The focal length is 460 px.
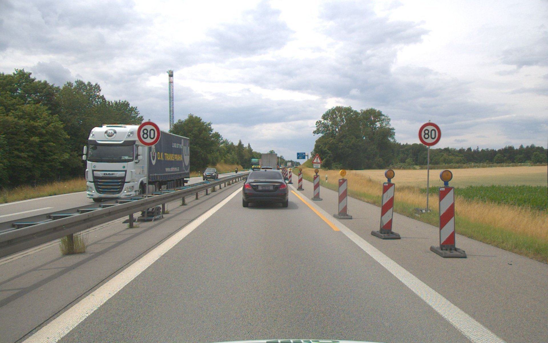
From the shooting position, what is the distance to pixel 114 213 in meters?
10.4

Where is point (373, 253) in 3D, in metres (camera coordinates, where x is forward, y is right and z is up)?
(8.39, 1.73, -1.47)

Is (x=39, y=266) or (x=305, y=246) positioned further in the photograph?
(x=305, y=246)

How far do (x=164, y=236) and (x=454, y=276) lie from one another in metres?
6.34

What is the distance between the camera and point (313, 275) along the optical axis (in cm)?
660

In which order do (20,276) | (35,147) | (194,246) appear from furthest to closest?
(35,147), (194,246), (20,276)

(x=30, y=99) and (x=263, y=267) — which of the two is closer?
(x=263, y=267)

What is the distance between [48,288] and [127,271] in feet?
3.49

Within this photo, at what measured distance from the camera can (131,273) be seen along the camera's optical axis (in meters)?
6.68

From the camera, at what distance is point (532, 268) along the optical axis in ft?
23.7

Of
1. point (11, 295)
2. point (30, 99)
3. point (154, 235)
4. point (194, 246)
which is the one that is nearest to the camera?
point (11, 295)

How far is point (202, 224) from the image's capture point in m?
12.7

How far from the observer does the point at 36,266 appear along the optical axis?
8.01 meters

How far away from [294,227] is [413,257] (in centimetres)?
444

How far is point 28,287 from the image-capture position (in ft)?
20.8

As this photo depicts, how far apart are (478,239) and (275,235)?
4.51 m

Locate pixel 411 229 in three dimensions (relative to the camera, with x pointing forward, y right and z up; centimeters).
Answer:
(1183, 341, -147)

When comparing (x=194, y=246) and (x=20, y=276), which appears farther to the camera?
(x=194, y=246)

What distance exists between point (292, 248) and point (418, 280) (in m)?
3.00

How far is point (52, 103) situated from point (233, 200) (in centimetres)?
6019

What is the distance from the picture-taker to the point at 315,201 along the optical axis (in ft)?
71.3

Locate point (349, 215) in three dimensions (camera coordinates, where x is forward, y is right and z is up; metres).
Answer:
(14.65, 2.25, -1.41)

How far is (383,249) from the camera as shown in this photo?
8749 millimetres
